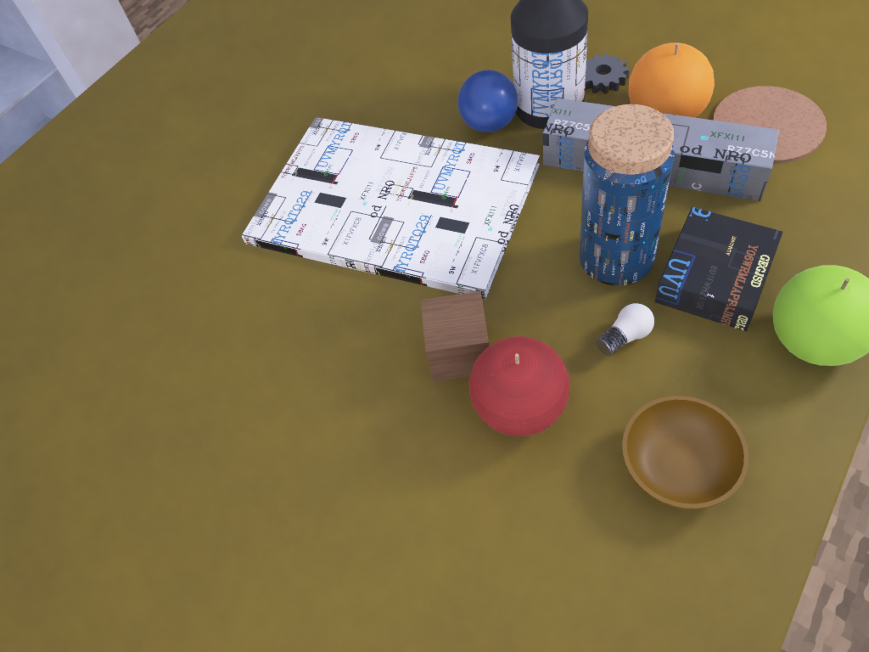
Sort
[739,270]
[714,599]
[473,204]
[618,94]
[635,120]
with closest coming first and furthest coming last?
[714,599]
[635,120]
[739,270]
[473,204]
[618,94]

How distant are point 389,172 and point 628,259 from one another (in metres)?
0.245

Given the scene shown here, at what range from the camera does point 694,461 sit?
53.3 cm

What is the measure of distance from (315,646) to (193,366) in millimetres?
252

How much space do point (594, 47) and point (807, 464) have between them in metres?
0.473

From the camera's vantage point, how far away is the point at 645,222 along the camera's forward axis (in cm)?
55.7

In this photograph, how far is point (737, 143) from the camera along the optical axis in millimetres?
639

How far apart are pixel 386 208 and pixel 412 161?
0.196 feet

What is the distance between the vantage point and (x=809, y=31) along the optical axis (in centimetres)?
76.3

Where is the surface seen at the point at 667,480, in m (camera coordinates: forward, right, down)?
(0.528, 0.160, 0.107)

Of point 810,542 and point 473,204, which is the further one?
point 473,204

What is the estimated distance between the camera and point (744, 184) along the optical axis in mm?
645

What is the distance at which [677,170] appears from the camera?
65.7 cm

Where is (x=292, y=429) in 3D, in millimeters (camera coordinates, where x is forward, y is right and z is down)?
(591, -110, 80)

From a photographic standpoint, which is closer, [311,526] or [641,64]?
[311,526]

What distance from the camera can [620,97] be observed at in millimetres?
745

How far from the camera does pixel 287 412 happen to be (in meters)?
0.600
